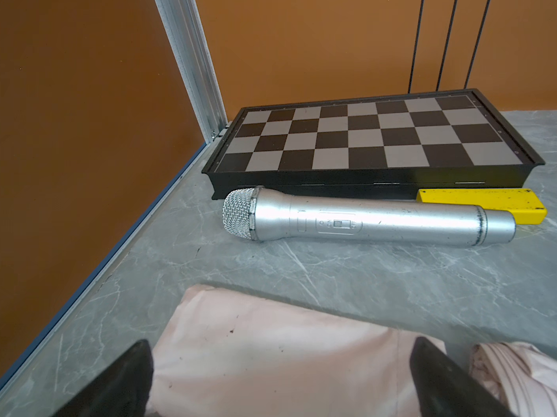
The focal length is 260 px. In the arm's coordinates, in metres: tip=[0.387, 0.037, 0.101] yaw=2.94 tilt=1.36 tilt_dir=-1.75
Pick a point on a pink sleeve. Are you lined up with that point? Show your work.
Pink sleeve: pixel (281, 364)
Where the gripper would land, going straight down: (298, 412)
Error right in the picture ≈ -0.009 m
Error up in the picture ≈ 0.025 m
Picture right, in the arm's axes = (cos(yaw), sin(yaw)) = (cos(2.94), sin(2.94)) = (-0.980, 0.200)
Picture up, in the arm's axes = (-sin(yaw), cos(yaw)) = (-0.200, -0.980)
Move = error right * picture right + error up * picture up = -0.009 * (-0.980, 0.200) + 0.025 * (-0.200, -0.980) = (0.004, -0.026) m
New position = tip + move = (0.387, 0.037) + (0.004, -0.026) = (0.391, 0.011) m
Distance to move = sqrt(0.004^2 + (-0.026)^2) = 0.026 m
Lined up (within 0.02 m)? 0.026 >= 0.02, so no
